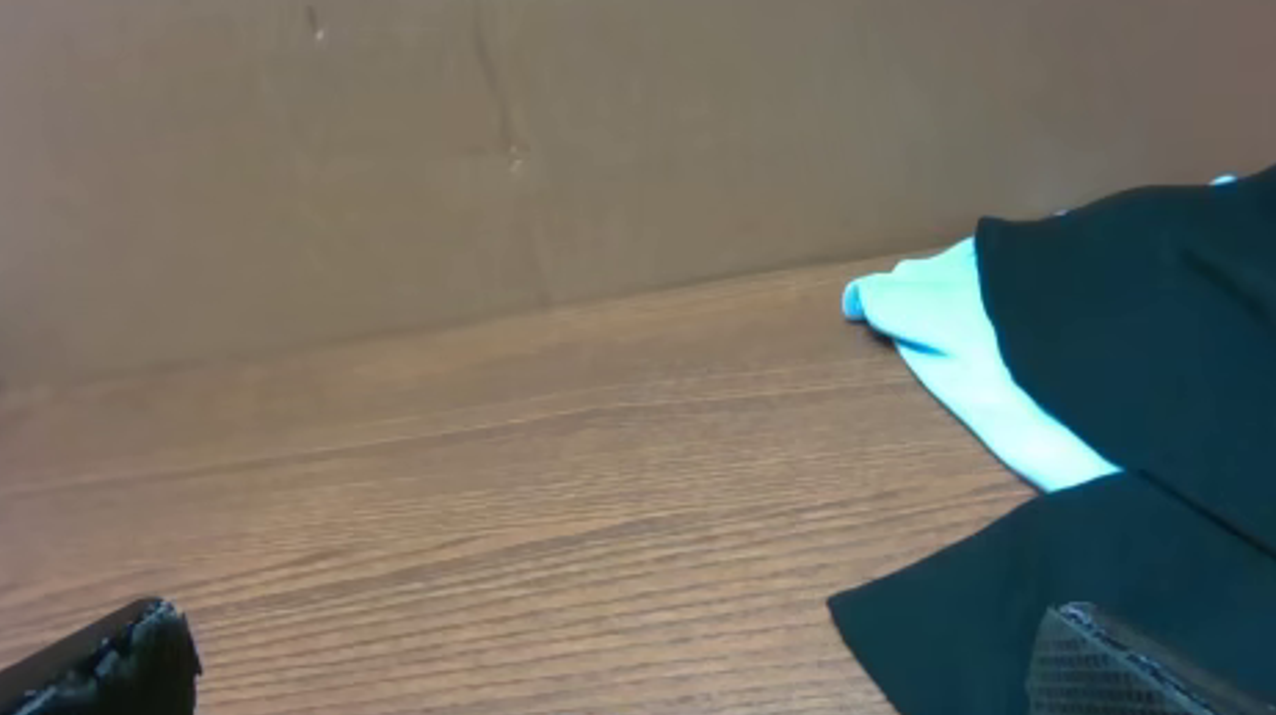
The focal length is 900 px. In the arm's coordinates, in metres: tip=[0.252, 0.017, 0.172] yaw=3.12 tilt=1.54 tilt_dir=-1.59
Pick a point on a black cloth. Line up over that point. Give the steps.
Black cloth: at (1247, 324)
Going straight down, the gripper lands: below the image
Offset right in the image ≈ 0.256 m
Offset up in the image ≈ 0.289 m
Image right, in the arm's axes = (cos(yaw), sin(yaw)) = (cos(3.12), sin(3.12)) = (-1.000, 0.022)
Image up, in the arm's axes = (-sin(yaw), cos(yaw)) = (-0.022, -1.000)
Move = offset right × image right + offset up × image up = 0.256 × (-1.000, 0.022) + 0.289 × (-0.022, -1.000) = (-0.262, -0.283) m
New position = tip + move = (0.252, 0.017) + (-0.262, -0.283) = (-0.010, -0.266) m
Distance to move = √((-0.262)² + (-0.283)²) = 0.386 m
Lined up before the move (within 0.02 m)? 0.386 ≥ 0.02, so no
